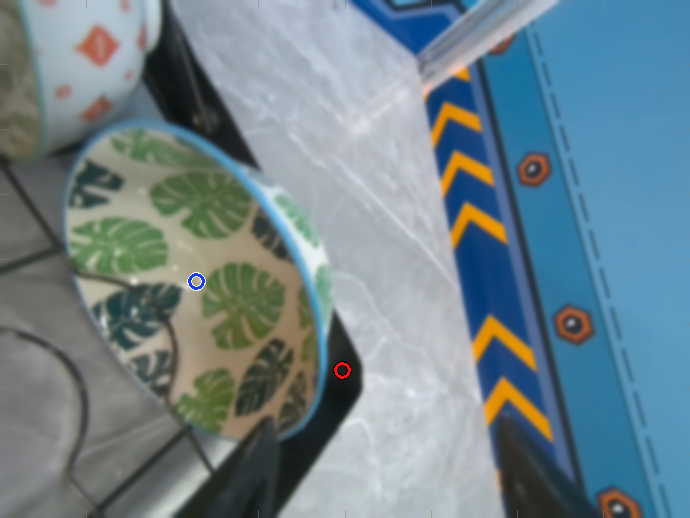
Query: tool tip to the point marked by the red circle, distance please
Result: approx. 9.1 centimeters
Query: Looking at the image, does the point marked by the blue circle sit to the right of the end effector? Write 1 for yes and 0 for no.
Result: 0
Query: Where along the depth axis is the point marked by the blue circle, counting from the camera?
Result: approx. 16.8 centimeters
